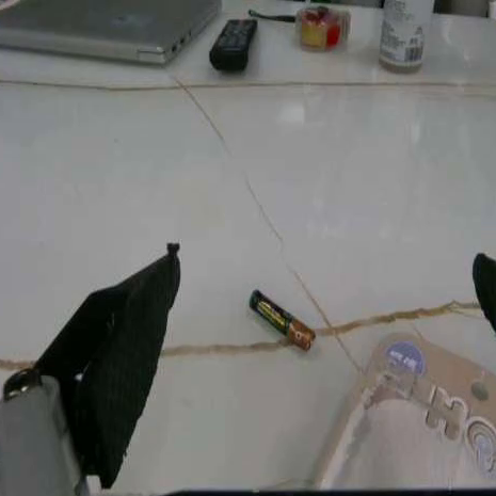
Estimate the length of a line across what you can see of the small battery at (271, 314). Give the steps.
True size ≈ 4.4 cm
Edges: (249, 298), (312, 344)
Size in pixels = √((312 − 249)² + (344 − 298)²) = 78 px
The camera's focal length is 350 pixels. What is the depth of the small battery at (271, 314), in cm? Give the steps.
Depth = focal length × true size ÷ size in pixels = 350 × 4.4 ÷ 78 = 19.7 cm
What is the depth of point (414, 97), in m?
0.377
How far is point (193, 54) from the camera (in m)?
0.451
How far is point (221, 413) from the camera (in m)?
0.180
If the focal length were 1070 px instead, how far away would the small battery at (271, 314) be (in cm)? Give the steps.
Depth = focal length × true size ÷ size in pixels = 1070 × 4.4 ÷ 78 = 60.4 cm
